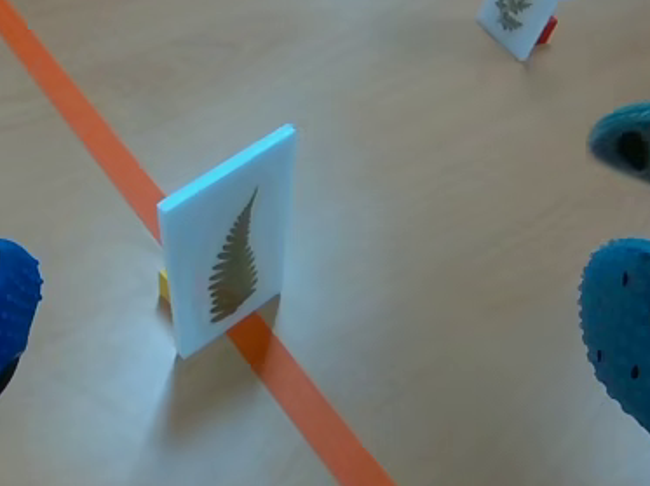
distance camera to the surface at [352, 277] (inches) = 13.9
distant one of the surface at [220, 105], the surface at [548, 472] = surface at [220, 105]
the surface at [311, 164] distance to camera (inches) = 15.4
